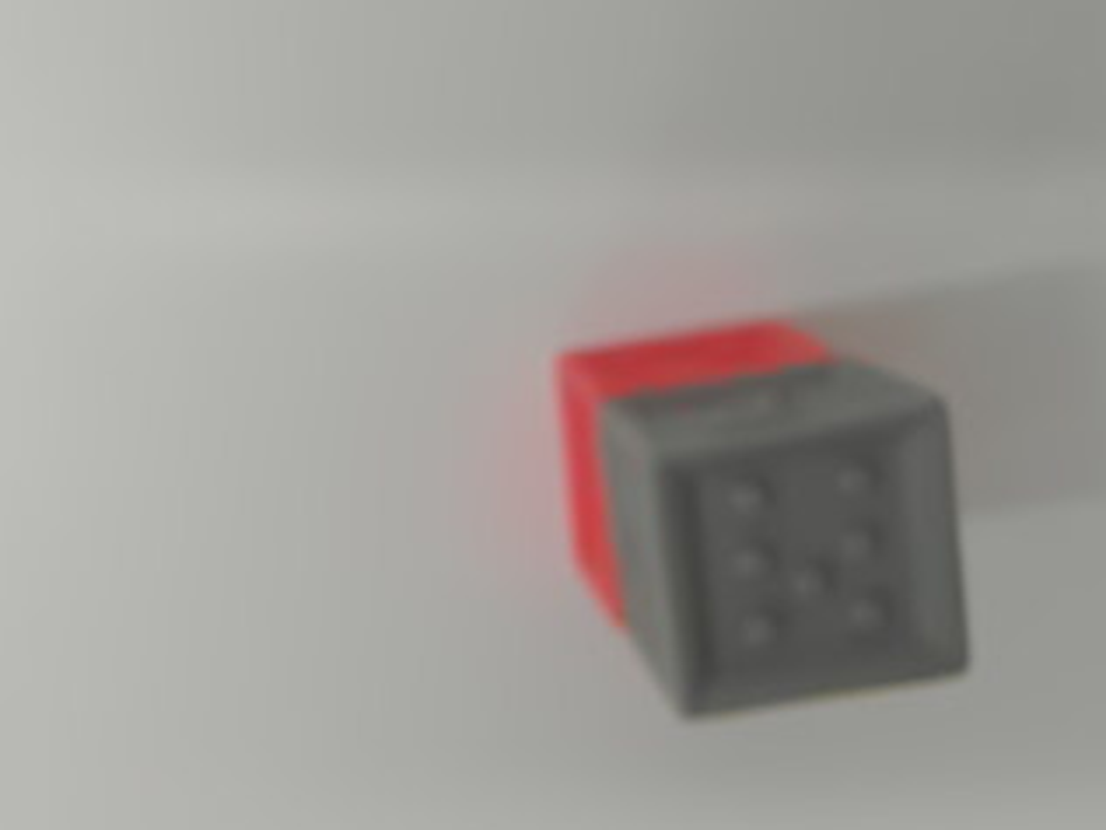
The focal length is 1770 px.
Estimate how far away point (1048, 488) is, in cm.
43.6
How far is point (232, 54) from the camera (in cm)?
40.6
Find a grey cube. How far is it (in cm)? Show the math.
Pixel: (785, 506)
Edge pixels: (621, 561), (953, 509)
Span in pixels = √((953 − 621)² + (561 − 509)²) = 336 px
Actual span ≈ 6.4 cm
Distance from the camera = focal length × actual span ÷ span in pixels = 1770 × 6.4 ÷ 336 = 33.7 cm
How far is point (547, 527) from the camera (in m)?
0.433
